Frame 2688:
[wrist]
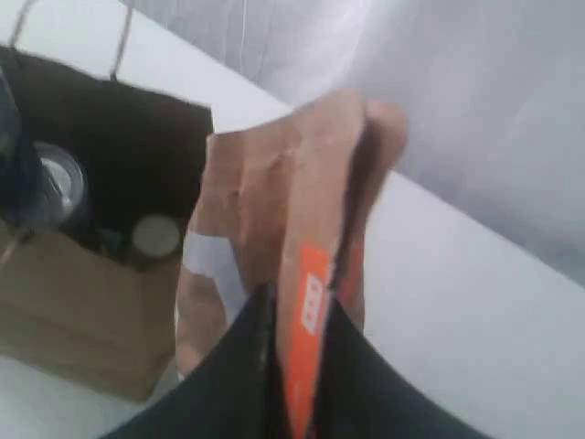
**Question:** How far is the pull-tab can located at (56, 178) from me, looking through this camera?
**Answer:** 12.9in.

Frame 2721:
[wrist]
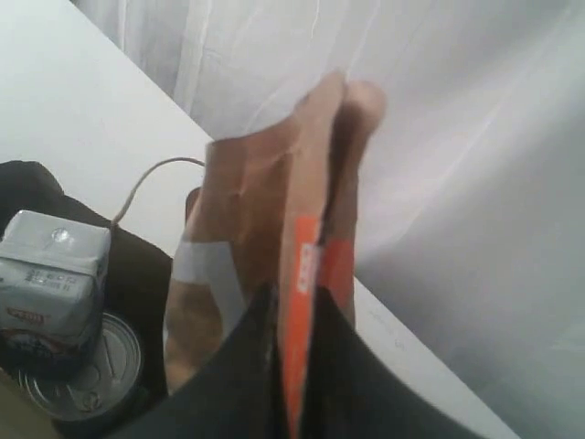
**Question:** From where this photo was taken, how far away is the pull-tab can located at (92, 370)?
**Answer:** 11.4in.

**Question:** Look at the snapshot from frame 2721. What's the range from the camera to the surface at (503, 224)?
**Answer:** 23.4in.

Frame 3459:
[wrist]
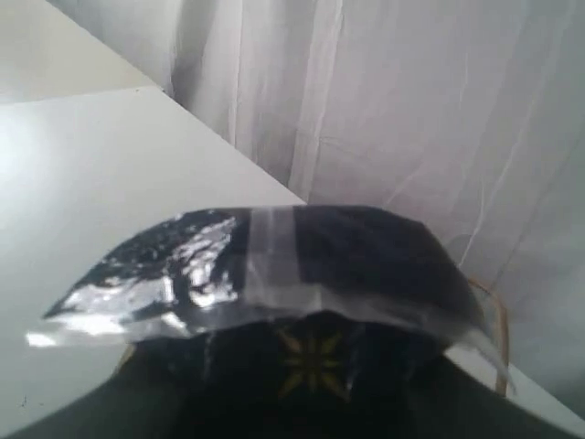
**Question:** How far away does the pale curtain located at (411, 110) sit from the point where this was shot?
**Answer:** 25.7in.

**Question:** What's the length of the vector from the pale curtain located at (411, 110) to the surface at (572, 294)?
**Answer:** 12.3in.

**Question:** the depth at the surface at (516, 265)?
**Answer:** 23.7in.

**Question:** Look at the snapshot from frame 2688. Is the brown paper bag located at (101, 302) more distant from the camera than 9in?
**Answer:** Yep.

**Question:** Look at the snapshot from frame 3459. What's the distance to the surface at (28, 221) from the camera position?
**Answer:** 23.1in.

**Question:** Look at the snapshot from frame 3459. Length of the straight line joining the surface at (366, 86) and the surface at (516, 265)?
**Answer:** 13.2in.

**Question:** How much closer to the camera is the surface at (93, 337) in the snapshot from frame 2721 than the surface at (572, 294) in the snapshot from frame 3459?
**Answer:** 11.0in.

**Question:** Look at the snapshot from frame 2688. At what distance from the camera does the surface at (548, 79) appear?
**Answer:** 22.1in.

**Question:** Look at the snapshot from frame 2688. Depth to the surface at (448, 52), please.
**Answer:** 23.7in.

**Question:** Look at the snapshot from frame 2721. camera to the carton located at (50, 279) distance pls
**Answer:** 8.3in.

